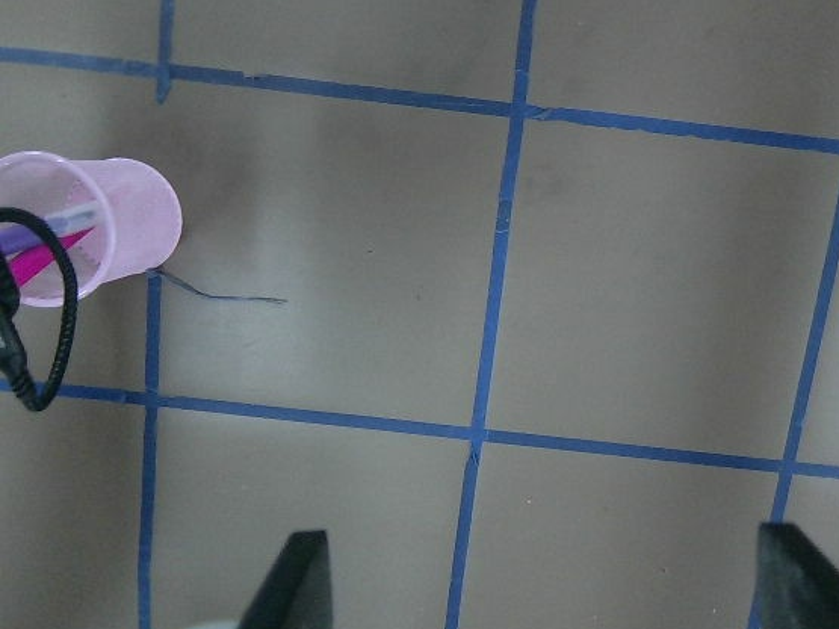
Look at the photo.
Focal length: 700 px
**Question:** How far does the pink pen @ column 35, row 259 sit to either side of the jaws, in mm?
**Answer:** 282 to the left

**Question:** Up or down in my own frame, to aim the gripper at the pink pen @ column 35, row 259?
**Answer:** up

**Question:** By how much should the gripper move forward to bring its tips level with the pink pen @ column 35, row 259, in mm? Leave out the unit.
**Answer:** 262

